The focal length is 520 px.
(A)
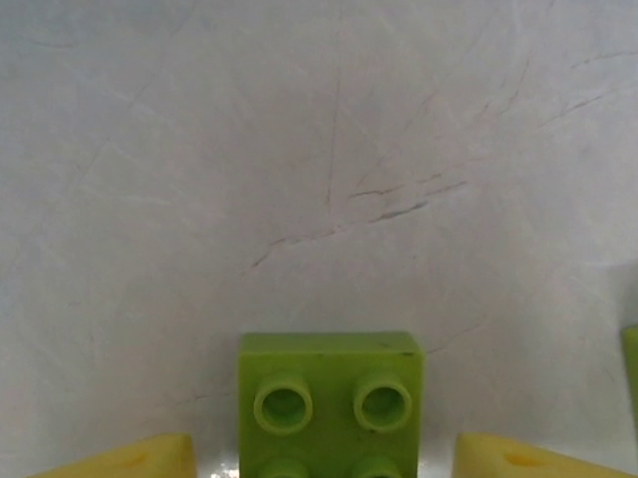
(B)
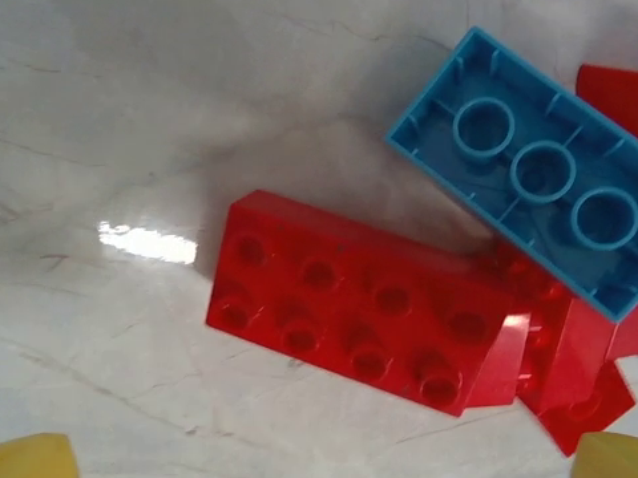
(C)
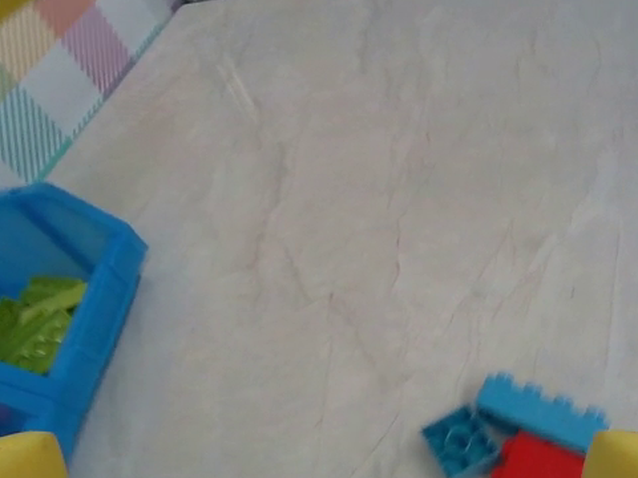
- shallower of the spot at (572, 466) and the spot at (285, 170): spot at (572, 466)
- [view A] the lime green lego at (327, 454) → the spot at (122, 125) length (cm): 6.5
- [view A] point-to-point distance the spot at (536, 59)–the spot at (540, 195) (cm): 2.3
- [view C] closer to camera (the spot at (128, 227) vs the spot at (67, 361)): spot at (67, 361)
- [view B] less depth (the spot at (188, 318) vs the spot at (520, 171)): spot at (520, 171)
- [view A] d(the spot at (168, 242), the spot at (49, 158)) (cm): 2.4
